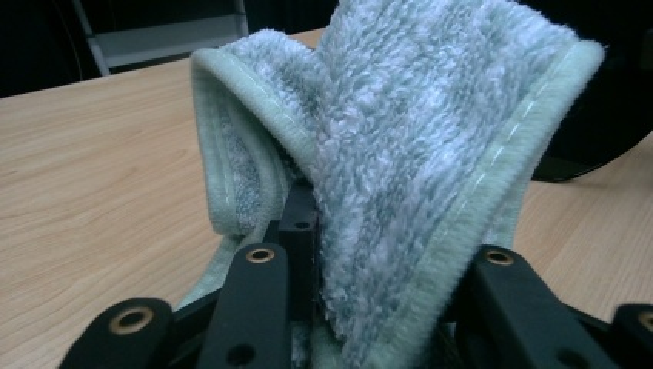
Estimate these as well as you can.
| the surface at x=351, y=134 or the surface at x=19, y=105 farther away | the surface at x=19, y=105 |
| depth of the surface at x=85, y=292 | 18.0 centimetres |
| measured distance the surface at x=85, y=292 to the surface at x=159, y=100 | 25.1 centimetres |
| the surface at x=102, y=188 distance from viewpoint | 25.0 centimetres |
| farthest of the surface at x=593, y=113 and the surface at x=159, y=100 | the surface at x=159, y=100 |
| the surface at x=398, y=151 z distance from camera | 7.9 centimetres |
